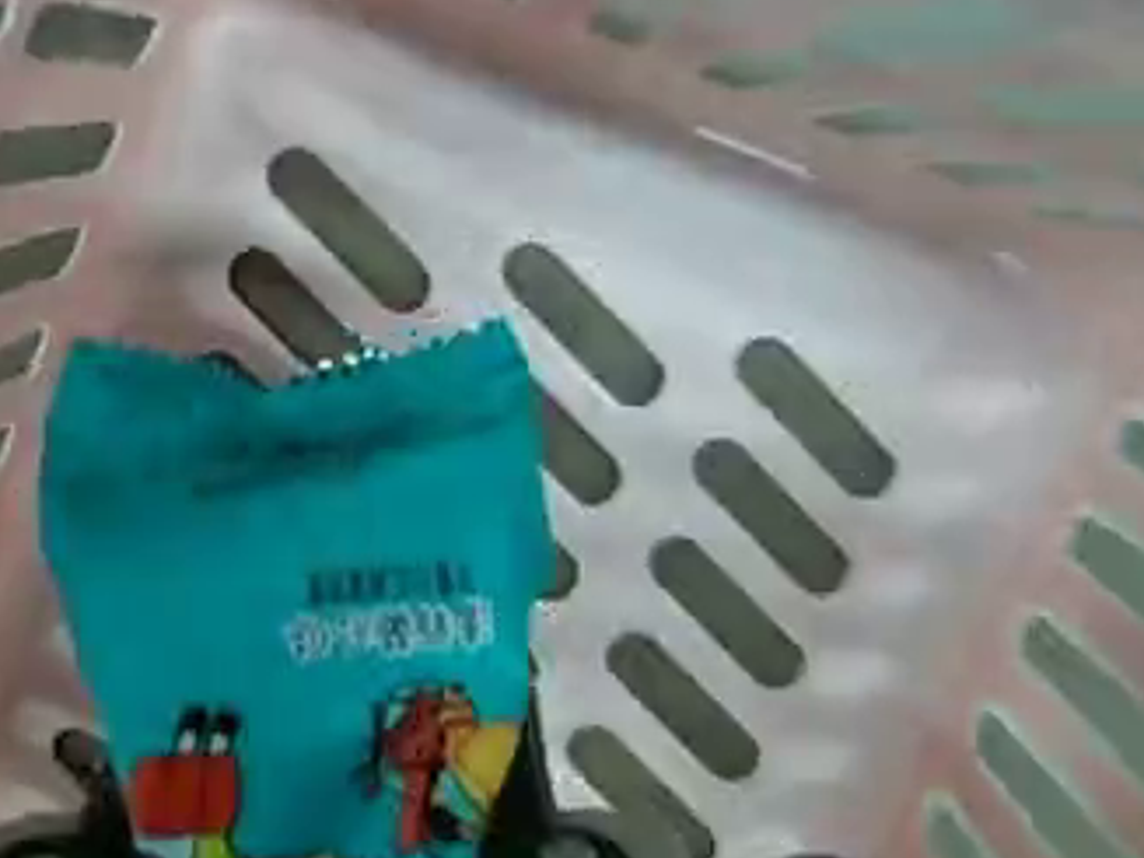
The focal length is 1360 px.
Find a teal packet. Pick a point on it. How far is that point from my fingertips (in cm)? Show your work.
Where the fingertips would meet: pixel (346, 733), depth ~ 15.6 cm
Teal packet: pixel (309, 656), depth ~ 11.8 cm
Forward = object depth - fingertip depth = 11.8 - 15.6 = -3.8 cm
Right of the fingertips ~ -0.1 cm
Down from the fingertips ~ -2.0 cm
Distance = sqrt(forward**2 + right**2 + down**2) = sqrt((-3.8)**2 + (-0.1)**2 + (-2.0)**2) = 4.3 cm
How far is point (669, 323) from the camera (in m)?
0.22
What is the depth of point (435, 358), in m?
0.14
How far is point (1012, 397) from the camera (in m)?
0.22
